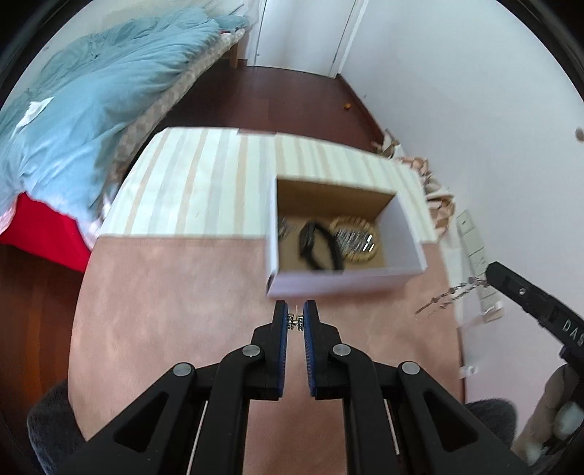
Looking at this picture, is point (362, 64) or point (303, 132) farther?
point (362, 64)

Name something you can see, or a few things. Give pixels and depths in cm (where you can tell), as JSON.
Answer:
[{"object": "mat", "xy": [164, 311], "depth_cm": 21.7}, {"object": "earring", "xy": [295, 323], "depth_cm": 12.6}, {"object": "chain necklace", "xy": [447, 297]}, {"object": "box", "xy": [347, 281], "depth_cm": 22.9}]

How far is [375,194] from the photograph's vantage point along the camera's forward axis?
0.285 meters

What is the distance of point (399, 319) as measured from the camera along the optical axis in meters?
0.272

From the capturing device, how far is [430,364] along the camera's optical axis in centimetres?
24.7

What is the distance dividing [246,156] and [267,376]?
0.355m

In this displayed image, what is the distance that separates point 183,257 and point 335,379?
241mm

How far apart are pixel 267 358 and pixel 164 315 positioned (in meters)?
0.196

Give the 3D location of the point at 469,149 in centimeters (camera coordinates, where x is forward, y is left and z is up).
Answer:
(63.1, -71.4, 39.6)

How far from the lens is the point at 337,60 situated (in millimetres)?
1670

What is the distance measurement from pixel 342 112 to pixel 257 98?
646 millimetres

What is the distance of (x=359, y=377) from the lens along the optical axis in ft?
0.206

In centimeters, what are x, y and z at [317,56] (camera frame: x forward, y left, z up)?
(163.9, -24.6, 192.5)

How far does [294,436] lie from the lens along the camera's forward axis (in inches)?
7.09

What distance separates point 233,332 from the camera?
22.6cm

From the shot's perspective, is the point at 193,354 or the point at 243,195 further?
the point at 243,195

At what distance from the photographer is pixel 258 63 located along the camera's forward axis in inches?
66.20
